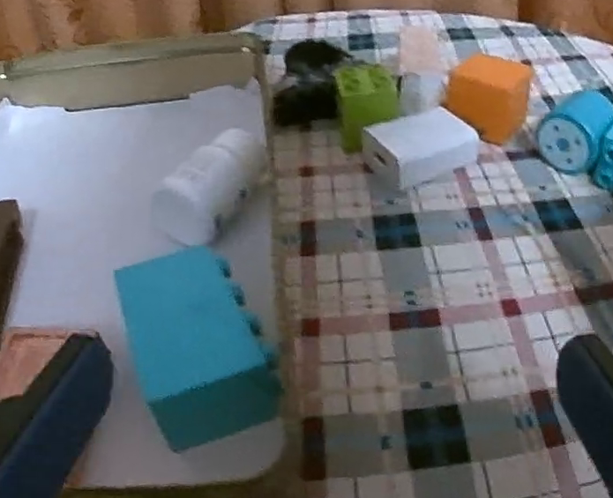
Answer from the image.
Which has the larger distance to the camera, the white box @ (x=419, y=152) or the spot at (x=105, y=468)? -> The white box @ (x=419, y=152)
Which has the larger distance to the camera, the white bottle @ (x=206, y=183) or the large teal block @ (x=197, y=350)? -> The white bottle
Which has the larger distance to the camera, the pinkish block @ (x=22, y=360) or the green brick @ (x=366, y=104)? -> The green brick
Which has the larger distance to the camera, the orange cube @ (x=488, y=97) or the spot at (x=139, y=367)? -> The orange cube @ (x=488, y=97)
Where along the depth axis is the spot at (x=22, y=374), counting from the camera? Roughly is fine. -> 17cm
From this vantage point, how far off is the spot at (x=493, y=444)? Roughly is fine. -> 17cm
